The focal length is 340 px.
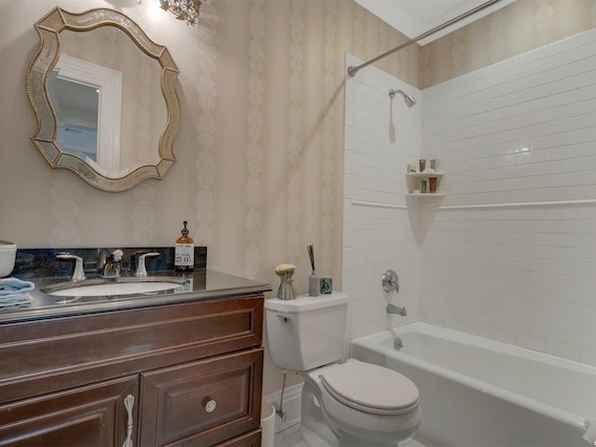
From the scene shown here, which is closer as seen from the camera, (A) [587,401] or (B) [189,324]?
(B) [189,324]

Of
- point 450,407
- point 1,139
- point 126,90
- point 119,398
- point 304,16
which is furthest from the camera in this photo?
point 304,16

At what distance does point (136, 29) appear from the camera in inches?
57.6

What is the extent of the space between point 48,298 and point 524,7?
309 cm

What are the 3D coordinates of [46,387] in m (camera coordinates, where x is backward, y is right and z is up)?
(-0.79, -0.60, -0.39)

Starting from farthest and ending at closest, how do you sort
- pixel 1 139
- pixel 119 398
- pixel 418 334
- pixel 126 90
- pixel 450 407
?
pixel 418 334 > pixel 450 407 > pixel 126 90 > pixel 1 139 > pixel 119 398

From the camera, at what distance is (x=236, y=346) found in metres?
1.12

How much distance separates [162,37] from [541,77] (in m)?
2.29

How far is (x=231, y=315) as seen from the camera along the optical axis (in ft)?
3.68

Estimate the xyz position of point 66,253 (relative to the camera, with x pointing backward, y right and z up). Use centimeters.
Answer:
(-128, -89, -11)

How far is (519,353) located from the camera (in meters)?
2.13

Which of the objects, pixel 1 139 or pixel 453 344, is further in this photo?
pixel 453 344

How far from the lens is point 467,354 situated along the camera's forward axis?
2.30 meters

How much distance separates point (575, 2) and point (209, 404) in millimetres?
2918

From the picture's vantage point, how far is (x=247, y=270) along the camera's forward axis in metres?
1.80

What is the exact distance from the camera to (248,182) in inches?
71.5

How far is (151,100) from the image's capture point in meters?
1.52

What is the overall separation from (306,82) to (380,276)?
1.44 metres

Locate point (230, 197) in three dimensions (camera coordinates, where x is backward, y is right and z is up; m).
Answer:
(-1.75, -0.35, 0.13)

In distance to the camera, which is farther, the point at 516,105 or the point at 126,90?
the point at 516,105

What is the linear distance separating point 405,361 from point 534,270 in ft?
3.44

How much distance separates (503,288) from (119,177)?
2409mm

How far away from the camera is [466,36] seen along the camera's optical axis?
2579mm
